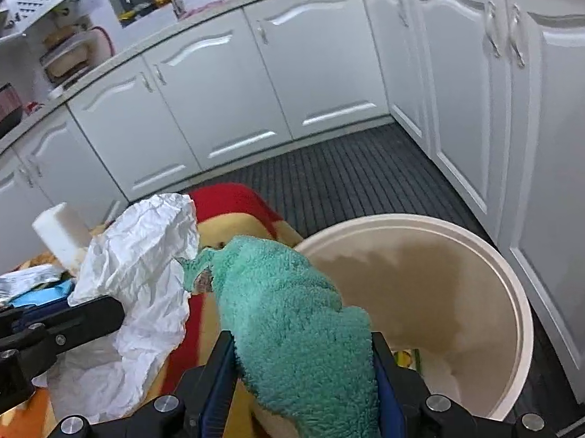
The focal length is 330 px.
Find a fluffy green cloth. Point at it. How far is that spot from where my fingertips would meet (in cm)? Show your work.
Where the fingertips would meet: at (297, 348), depth ~ 12.9 cm
Fluffy green cloth: at (302, 346), depth ~ 9.9 cm
Ahead = object depth - fingertip depth = 9.9 - 12.9 = -3.0 cm
Right of the fingertips ~ 0.1 cm
Down from the fingertips ~ -0.9 cm
Straight-line distance = sqrt(ahead**2 + right**2 + down**2) = sqrt((-3.0)**2 + 0.1**2 + (-0.9)**2) = 3.1 cm
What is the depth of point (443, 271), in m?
0.342
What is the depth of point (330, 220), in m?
1.068
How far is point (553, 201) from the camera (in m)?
0.432
